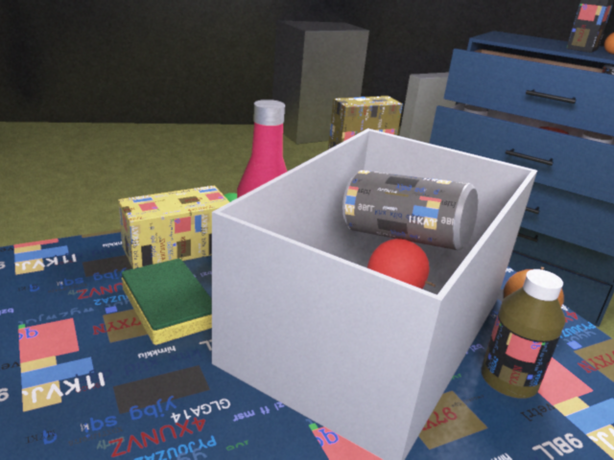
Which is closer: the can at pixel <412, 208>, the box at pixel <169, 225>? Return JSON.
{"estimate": "can"}
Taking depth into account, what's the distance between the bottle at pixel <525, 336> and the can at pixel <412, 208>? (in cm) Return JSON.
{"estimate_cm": 15.4}
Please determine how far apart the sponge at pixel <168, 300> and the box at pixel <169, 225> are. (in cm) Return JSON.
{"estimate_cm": 11.8}
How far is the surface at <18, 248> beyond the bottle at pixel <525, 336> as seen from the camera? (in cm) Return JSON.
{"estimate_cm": 18.1}
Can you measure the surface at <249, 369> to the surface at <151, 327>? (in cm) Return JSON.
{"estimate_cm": 11.6}
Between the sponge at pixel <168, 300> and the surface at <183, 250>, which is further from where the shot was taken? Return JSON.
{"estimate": "surface at <183, 250>"}
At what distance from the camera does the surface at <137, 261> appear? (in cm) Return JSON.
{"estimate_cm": 66.7}
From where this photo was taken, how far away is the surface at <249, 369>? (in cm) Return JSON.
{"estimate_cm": 51.3}
